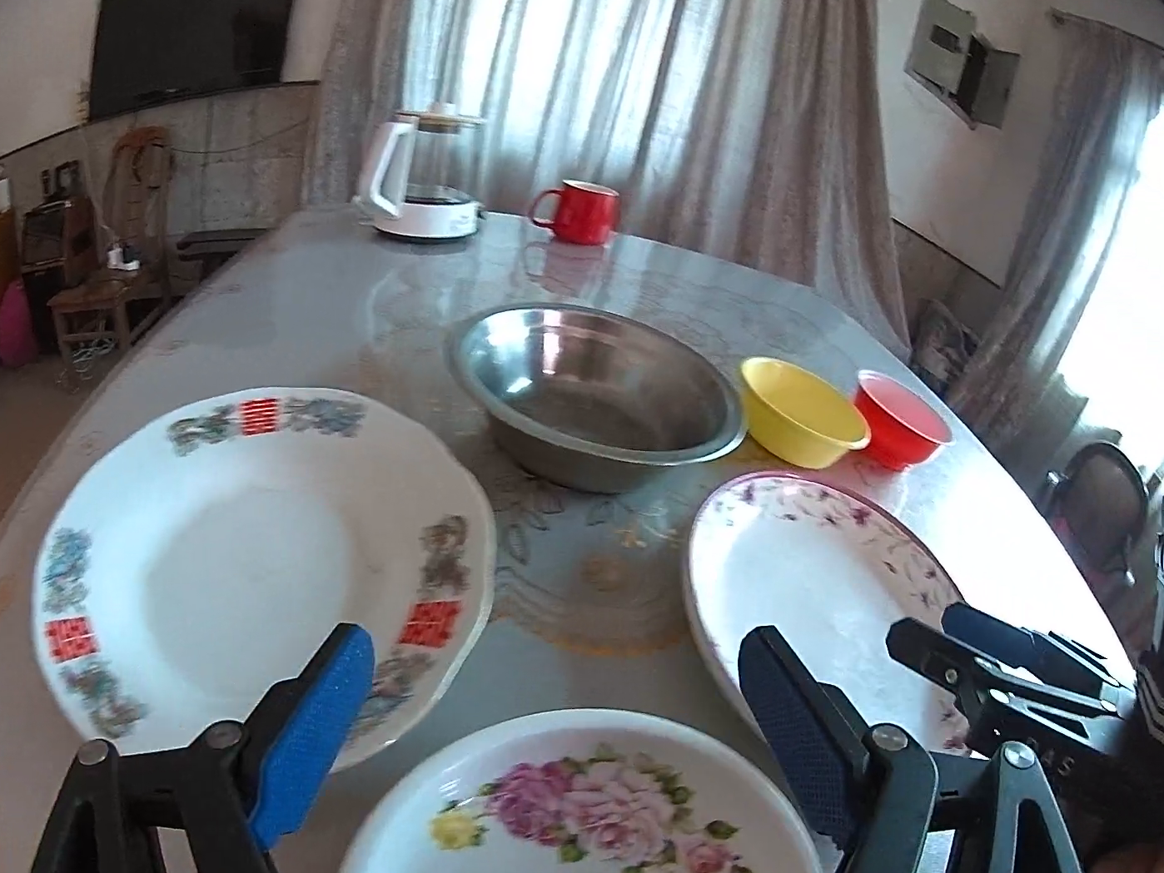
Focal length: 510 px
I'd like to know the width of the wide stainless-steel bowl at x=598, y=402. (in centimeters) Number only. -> 15.8
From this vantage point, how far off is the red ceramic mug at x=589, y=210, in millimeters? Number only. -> 642
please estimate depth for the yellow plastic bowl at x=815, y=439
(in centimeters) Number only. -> 32.5
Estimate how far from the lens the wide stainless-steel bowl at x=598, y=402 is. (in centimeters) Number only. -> 34.6
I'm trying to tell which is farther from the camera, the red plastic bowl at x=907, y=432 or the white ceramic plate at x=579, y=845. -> red plastic bowl
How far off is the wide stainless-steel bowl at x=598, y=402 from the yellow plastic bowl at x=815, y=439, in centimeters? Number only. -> 15.6
